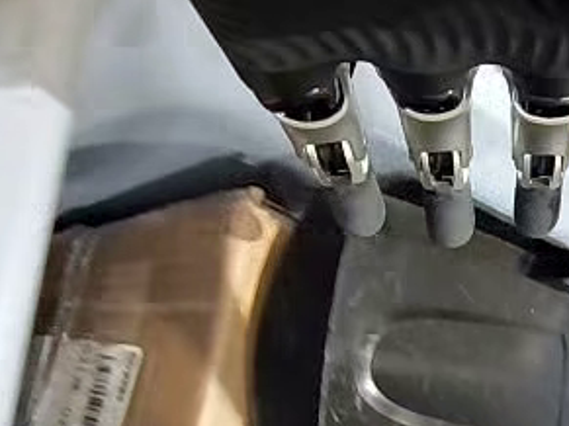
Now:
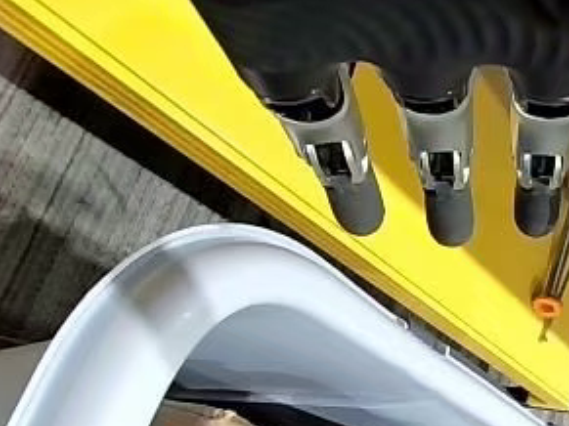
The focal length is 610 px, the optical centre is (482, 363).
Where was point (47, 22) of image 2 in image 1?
out of view
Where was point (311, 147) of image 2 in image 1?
on the gripper
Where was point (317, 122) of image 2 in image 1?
on the gripper
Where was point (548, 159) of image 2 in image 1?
on the gripper
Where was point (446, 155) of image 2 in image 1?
on the gripper
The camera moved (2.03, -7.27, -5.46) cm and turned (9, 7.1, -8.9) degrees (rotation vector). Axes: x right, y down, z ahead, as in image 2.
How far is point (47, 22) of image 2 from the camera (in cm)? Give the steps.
Match in image 1: out of view, so can't triangulate
Depth ≈ 39.1 cm
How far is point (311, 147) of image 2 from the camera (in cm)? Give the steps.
Match in image 1: it moves with the camera, so can't triangulate
Depth ≈ 14.3 cm
